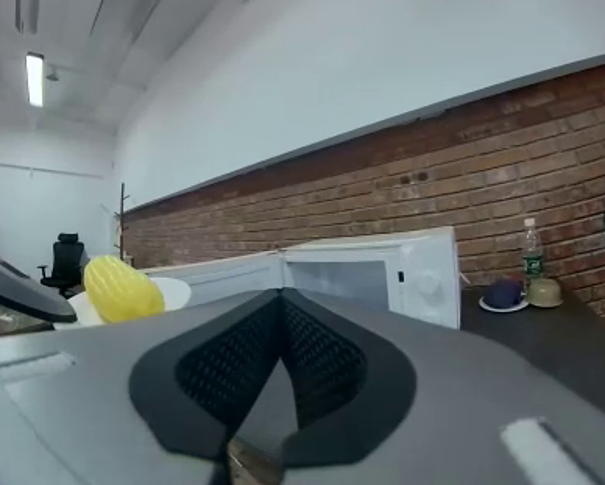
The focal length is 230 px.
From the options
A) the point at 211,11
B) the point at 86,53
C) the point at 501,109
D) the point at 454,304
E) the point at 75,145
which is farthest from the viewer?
the point at 75,145

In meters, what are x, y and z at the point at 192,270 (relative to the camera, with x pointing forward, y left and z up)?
(0.490, 0.233, -0.068)

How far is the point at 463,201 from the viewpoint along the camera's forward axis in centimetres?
78.3

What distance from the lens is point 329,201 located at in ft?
3.642

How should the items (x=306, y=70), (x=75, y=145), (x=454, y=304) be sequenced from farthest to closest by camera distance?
(x=75, y=145) > (x=306, y=70) > (x=454, y=304)

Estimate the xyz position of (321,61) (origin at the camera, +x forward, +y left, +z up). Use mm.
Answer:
(866, -103, 812)

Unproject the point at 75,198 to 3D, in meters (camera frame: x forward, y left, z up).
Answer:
(2.845, 3.638, 0.457)

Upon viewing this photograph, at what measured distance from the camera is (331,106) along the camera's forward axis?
0.886 metres

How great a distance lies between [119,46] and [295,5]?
2.264 meters

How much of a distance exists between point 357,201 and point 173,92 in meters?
2.040

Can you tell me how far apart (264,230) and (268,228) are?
41 millimetres

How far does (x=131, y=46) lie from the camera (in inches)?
61.15

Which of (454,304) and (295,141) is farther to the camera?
(295,141)

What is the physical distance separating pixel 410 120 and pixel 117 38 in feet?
9.743

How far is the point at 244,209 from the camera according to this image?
1.474m

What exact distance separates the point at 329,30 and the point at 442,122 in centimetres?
67.5

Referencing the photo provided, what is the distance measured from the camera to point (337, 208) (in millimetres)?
1092

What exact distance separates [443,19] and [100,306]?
1180 mm

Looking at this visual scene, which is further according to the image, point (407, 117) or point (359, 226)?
point (359, 226)

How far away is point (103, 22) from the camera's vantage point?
119.5 centimetres

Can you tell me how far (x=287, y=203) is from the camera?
4.125 ft

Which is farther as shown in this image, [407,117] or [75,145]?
[75,145]

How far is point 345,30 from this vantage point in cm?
76.7
